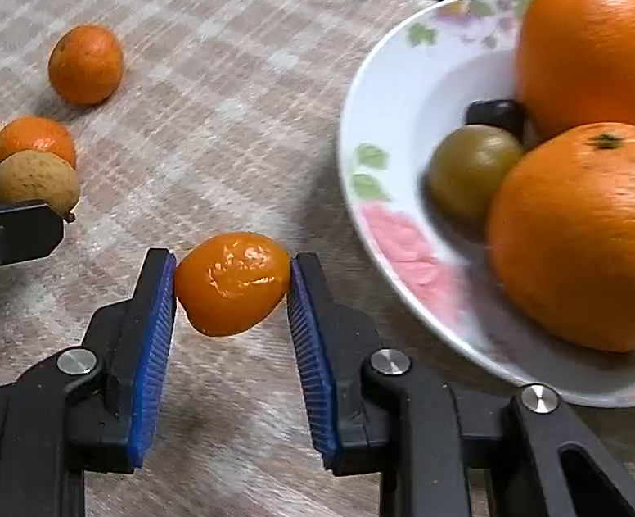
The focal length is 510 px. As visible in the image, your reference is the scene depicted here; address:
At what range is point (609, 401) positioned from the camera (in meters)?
0.115

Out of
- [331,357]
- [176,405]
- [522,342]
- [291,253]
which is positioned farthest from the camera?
[291,253]

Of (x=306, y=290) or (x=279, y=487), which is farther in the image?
(x=279, y=487)

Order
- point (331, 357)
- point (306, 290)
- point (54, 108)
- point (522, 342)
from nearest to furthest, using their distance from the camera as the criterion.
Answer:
point (331, 357) → point (306, 290) → point (522, 342) → point (54, 108)

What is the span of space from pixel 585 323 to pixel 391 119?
3.91 inches

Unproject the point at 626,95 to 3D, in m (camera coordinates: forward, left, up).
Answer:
(0.142, -0.107, 0.046)

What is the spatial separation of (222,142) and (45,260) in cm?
8.7

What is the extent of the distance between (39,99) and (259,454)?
20.2 cm

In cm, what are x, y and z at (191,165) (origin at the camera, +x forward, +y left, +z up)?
(19.8, 5.1, 3.8)

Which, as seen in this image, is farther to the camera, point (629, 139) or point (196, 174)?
point (196, 174)

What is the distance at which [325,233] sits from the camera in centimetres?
18.2

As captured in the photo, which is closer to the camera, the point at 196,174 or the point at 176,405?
the point at 176,405

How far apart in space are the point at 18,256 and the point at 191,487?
0.086 m

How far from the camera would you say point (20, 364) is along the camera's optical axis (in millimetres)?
155

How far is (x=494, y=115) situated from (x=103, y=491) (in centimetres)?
18.1

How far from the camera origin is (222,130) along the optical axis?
20.6cm

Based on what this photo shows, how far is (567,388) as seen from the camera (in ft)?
0.390

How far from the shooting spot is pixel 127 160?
20.0 cm

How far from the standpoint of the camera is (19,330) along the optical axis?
16.2 cm

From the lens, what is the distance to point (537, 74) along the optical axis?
159 mm

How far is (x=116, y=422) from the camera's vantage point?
0.072m

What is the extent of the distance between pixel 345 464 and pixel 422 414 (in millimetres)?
14

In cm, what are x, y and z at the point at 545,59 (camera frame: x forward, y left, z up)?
(15.3, -8.2, 6.3)
